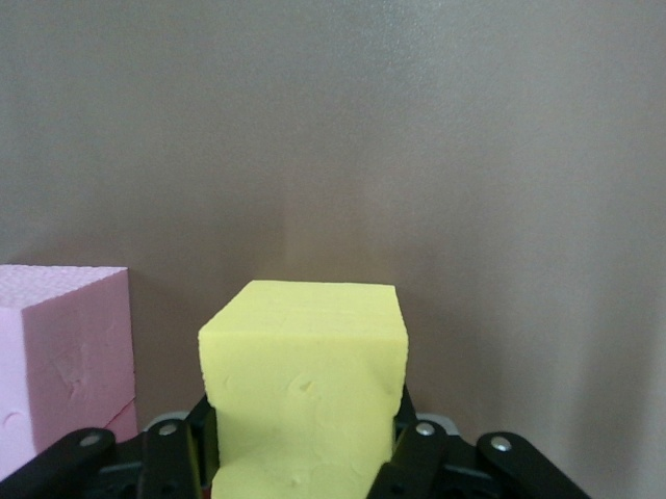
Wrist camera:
Is the separation between the spot at x=151, y=308 and the camera under 0.1 meters? Answer yes or no.
no
Please report the distance between the lens and the yellow block at x=304, y=397. [meters] No need to be exact. Leave out the unit.
0.12
Tell me if the pink block at x=62, y=359 is beyond 0.077 meters from the camera. Answer yes or no.
yes
How far is the spot at x=535, y=344 from me, looking through this camera in meters? No need to be exact. Leave out the unit.
0.18
Tell me how far into the scene the spot at x=167, y=66 sits, measured from the camera. [meters] No need to be exact. Leave out the unit.
0.16
What's the straight distance from the spot at x=151, y=308 over to the yellow block at x=304, y=397 in meters? No need to be exact. Leave out the unit.
0.10
Work out how far the spot at x=175, y=217 is from the camera's viewpoint. [meters] No need to be exact. Leave out the unit.
0.17
Between the spot at x=330, y=463 and the spot at x=41, y=225, which is nearer the lens?
spot at x=330, y=463
